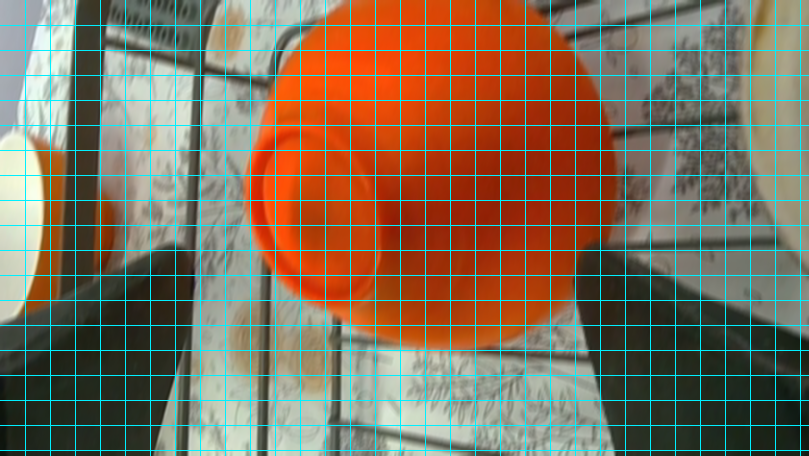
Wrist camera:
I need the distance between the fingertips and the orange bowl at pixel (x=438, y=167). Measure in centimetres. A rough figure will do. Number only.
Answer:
2
